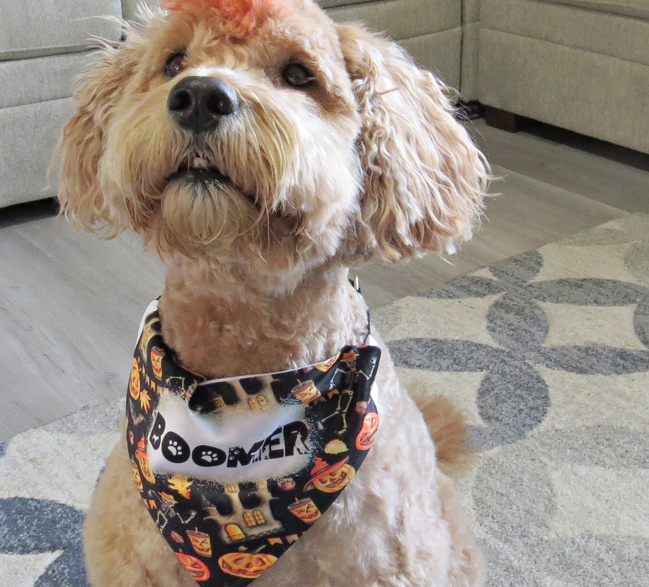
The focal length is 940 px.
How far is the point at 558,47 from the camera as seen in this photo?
115 inches

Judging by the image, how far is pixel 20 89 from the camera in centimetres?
237

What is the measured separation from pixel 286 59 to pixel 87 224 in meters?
0.30

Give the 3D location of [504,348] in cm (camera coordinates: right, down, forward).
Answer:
(36, 11, 194)

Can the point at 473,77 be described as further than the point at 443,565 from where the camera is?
Yes

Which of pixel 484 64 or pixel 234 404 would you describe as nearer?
pixel 234 404

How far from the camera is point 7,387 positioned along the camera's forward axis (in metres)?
1.79

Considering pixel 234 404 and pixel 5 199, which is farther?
pixel 5 199

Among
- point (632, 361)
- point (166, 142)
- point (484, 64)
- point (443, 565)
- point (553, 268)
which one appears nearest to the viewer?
point (166, 142)

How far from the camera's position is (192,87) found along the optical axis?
773mm

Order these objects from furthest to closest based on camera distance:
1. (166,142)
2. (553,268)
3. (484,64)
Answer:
(484,64)
(553,268)
(166,142)

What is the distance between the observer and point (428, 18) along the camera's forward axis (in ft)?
10.2

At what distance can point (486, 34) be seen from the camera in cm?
316

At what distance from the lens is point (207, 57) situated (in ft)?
2.92

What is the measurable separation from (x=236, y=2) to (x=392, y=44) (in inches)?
8.3

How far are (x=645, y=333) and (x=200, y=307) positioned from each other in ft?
4.37

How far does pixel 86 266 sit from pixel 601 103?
157 cm

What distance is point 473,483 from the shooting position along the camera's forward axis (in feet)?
5.03

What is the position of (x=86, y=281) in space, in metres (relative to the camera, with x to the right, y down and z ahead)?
(-0.57, -0.03, 2.22)

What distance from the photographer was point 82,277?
224cm

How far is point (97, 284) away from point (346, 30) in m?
1.39

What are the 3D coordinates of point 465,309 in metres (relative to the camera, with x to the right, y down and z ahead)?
(0.31, 0.04, 2.08)

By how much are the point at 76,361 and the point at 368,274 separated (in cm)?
74
